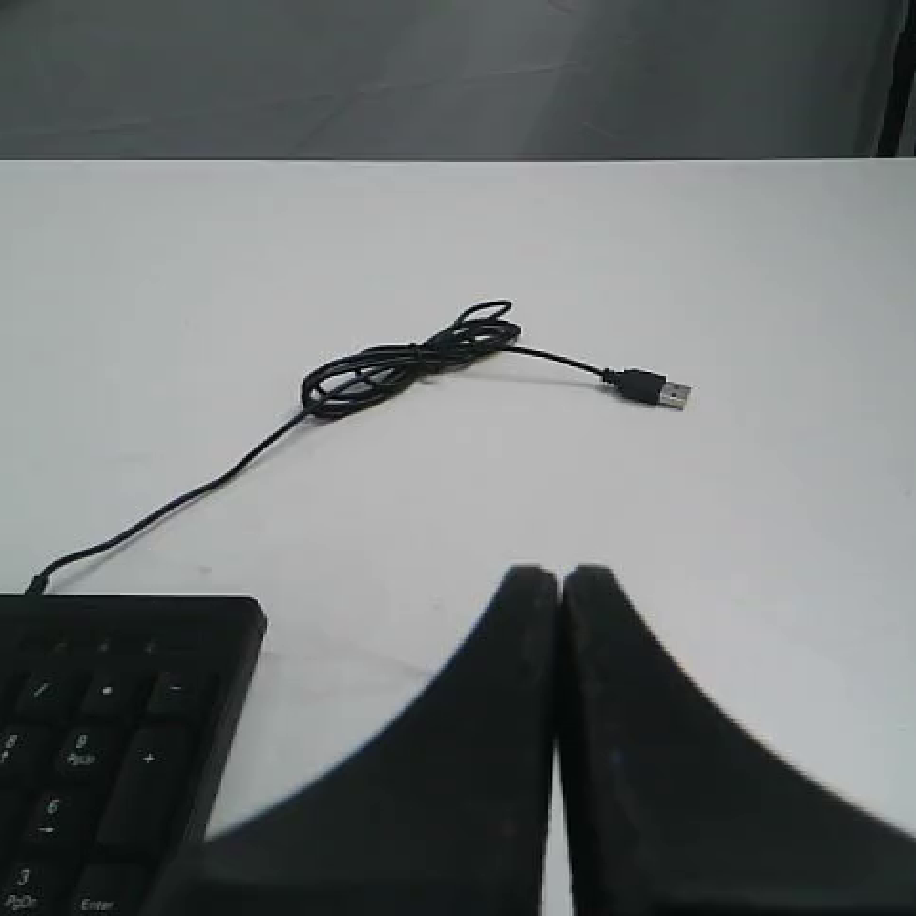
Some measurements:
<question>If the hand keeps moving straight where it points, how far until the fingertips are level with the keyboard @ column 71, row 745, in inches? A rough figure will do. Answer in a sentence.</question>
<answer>Ignoring sideways offset, the keyboard @ column 71, row 745 is ahead of the fingertips along the gripper's axis by 4 in.</answer>
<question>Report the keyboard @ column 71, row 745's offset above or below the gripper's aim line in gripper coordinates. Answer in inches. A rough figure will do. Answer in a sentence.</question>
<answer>The TCP, moving up or down in the gripper frame to center on the keyboard @ column 71, row 745, needs to go 4 in down.</answer>
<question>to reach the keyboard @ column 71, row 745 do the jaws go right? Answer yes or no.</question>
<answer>no</answer>
